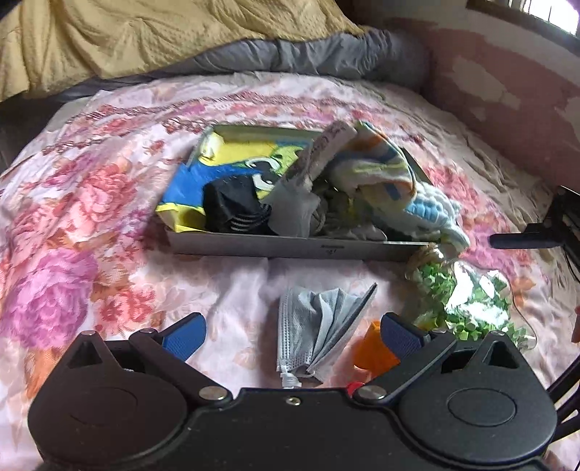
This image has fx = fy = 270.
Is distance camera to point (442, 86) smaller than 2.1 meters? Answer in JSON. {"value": true}
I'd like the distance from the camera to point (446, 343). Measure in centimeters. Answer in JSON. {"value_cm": 8.1}
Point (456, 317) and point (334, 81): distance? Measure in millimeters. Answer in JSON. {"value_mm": 990}
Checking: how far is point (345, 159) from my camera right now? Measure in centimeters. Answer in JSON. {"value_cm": 26.5}
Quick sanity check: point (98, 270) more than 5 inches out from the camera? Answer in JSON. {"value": true}
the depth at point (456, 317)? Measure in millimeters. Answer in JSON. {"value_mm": 199}
